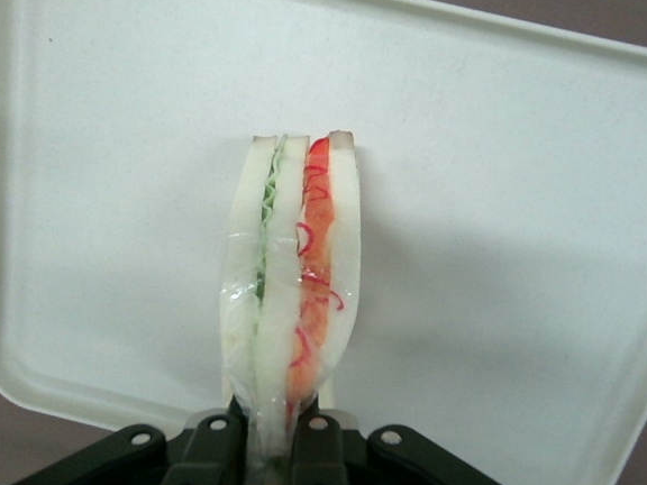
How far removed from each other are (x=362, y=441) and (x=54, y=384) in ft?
0.787

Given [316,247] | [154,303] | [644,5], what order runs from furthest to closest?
[154,303]
[644,5]
[316,247]

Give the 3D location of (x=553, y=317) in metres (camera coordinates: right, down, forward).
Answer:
(0.125, 0.041, 0.238)

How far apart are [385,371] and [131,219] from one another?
0.168 m

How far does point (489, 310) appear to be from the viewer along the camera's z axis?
23.9cm

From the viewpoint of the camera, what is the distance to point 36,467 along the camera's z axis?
288 millimetres

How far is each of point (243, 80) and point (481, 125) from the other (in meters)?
0.121

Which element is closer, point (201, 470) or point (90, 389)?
point (201, 470)

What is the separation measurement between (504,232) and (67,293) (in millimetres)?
251

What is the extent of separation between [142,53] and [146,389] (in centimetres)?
19.3

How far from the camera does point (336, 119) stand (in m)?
0.222

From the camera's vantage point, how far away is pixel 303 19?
0.212 m

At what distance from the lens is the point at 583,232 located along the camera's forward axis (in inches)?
8.94

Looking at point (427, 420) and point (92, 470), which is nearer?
point (92, 470)

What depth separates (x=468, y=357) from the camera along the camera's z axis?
0.809 ft

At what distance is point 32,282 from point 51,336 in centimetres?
3.5

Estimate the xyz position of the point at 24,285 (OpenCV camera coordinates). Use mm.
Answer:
(-179, 26, 255)

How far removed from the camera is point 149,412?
269mm

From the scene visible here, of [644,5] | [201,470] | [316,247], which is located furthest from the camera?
[644,5]

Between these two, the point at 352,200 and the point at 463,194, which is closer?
the point at 352,200

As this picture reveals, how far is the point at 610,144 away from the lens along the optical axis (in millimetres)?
217

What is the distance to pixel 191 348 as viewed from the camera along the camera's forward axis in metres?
0.257

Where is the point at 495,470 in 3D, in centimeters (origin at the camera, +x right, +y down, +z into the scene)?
(10.5, 13.9, 26.3)
